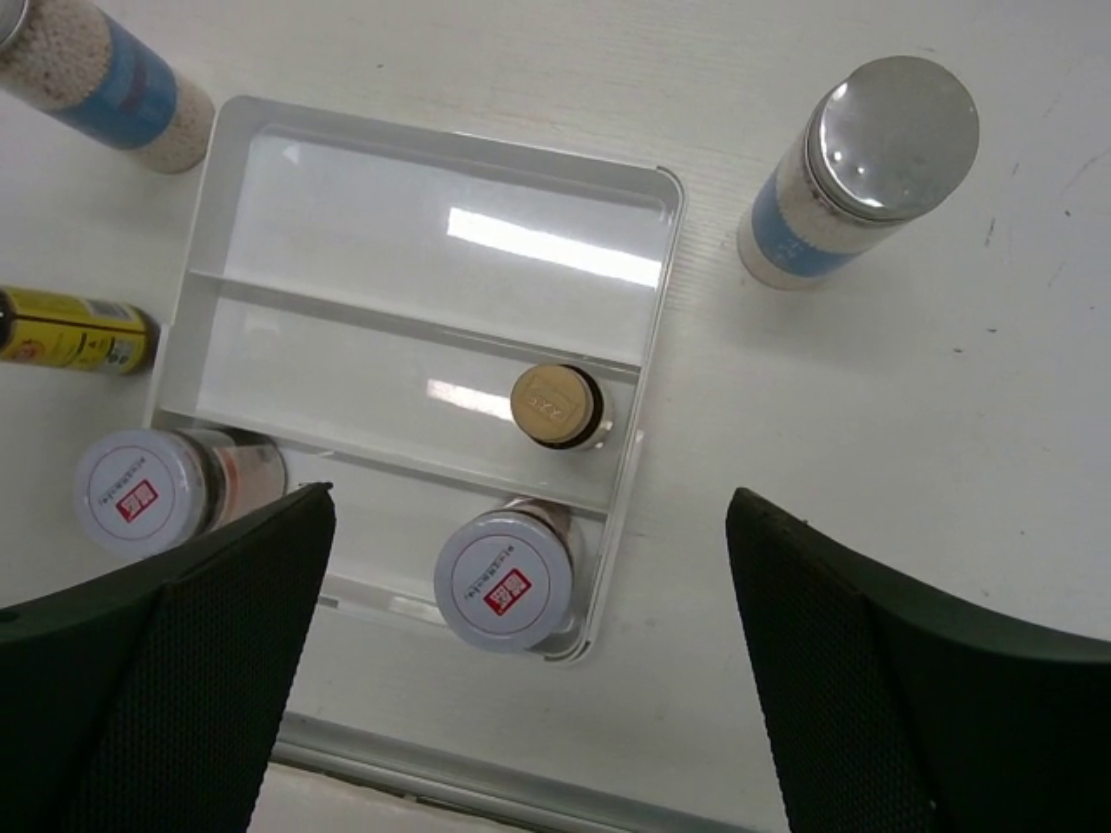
Prompt: From this photo, how wide is the lid near (893, 139)?
Response: Around 5.9 cm, I'd say.

Prompt: The lid near (893, 139) and the blue label near (125, 113): which one is nearer to the camera?
Response: The lid is nearer the lens.

